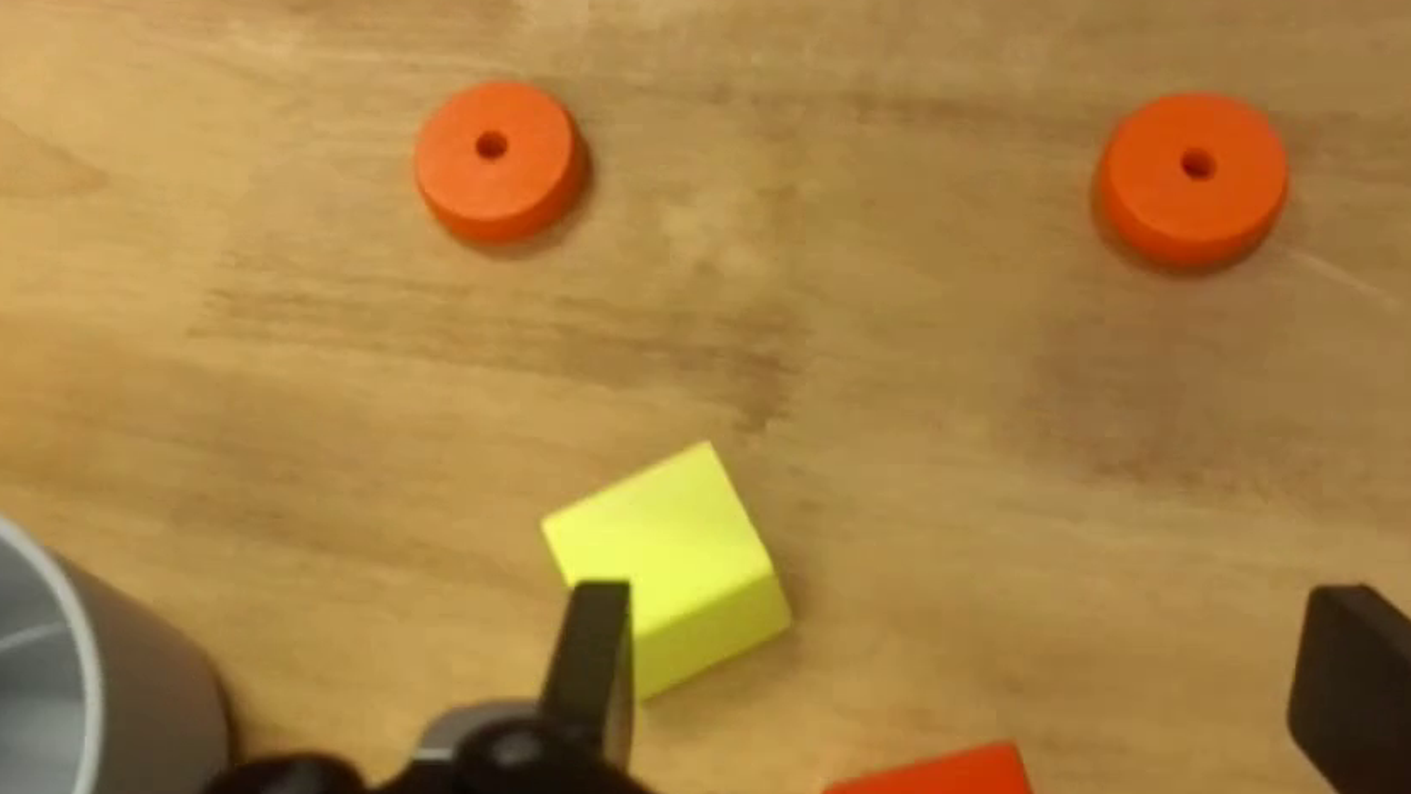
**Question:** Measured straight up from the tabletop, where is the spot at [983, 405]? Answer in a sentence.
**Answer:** Measured up from the tabletop, the spot at [983, 405] is at 0.0 centimetres.

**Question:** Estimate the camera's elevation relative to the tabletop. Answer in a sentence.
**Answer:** The lens's height over the tabletop is 24.0 centimetres.

